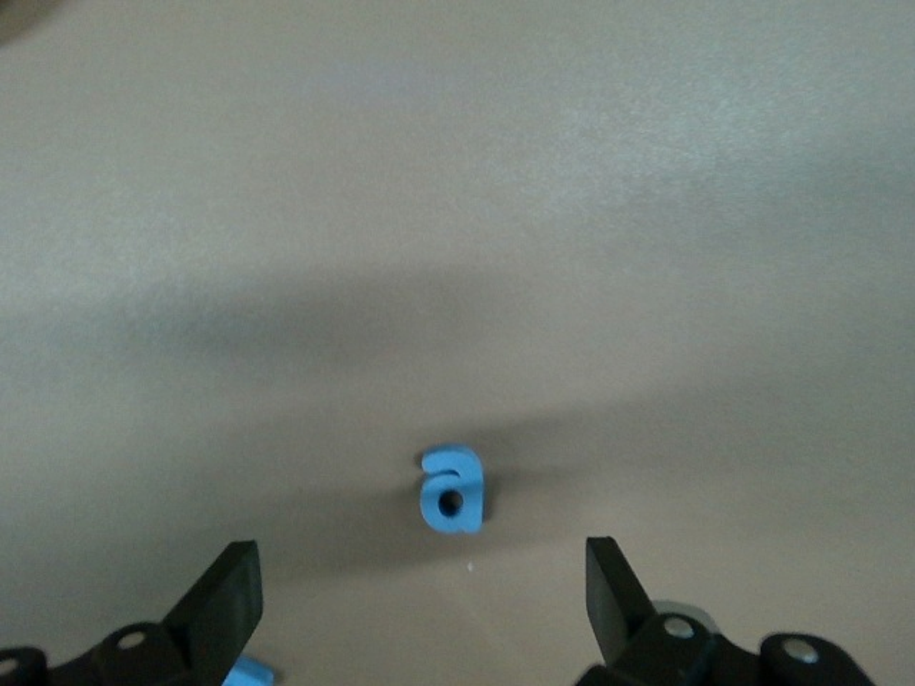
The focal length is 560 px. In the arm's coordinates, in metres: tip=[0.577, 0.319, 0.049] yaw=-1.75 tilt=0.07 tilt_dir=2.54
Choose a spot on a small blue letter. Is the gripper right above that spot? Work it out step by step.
Small blue letter: pixel (452, 489)
Where the gripper would land: (434, 482)
Offset right in the picture ~ 0.007 m
Offset up in the picture ~ -0.003 m
Picture right, in the arm's axes = (cos(yaw), sin(yaw)) = (cos(-1.75), sin(-1.75)) = (-0.178, -0.984)
Picture up, in the arm's axes = (-sin(yaw), cos(yaw)) = (0.984, -0.178)
Move = offset right * picture right + offset up * picture up = 0.007 * (-0.178, -0.984) + (-0.003) * (0.984, -0.178) = (-0.004, -0.006) m
Goal = tip + move = (0.577, 0.319) + (-0.004, -0.006) = (0.573, 0.313) m
Distance to move = sqrt((-0.004)**2 + (-0.006)**2) = 0.007 m
Lined up (within 0.02 m)? 0.007 < 0.02, so yes
